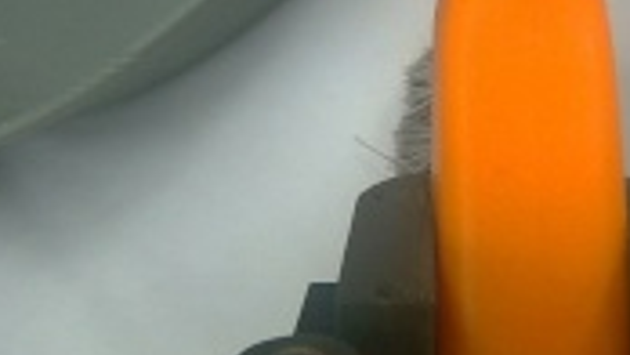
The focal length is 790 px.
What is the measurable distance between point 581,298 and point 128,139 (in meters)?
0.14

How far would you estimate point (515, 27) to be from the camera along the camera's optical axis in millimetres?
78

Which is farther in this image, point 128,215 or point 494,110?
point 128,215

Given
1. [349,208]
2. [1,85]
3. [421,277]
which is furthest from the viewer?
[1,85]

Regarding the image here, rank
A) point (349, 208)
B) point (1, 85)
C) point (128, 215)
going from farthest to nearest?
1. point (1, 85)
2. point (128, 215)
3. point (349, 208)

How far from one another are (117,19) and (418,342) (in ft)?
0.51

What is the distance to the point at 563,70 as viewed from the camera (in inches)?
3.05

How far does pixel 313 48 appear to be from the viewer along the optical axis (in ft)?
0.59

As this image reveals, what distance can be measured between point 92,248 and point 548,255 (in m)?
0.14

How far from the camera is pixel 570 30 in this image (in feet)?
0.26

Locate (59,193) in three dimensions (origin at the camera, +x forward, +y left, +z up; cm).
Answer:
(20.3, 6.0, -0.5)

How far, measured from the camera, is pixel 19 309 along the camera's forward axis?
0.20 metres

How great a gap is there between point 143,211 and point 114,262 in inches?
0.52

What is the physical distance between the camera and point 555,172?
7.7 centimetres

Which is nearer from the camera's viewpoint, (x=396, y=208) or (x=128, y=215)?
(x=396, y=208)

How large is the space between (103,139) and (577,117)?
0.476ft

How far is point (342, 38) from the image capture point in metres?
0.18

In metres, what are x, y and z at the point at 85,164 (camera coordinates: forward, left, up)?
(0.201, 0.054, 0.002)

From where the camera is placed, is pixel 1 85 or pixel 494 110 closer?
pixel 494 110

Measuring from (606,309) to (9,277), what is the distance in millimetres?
162

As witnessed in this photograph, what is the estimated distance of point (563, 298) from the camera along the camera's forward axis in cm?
7.8

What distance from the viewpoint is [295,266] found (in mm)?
165

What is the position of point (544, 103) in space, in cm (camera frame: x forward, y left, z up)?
(7.7, -2.3, 0.7)
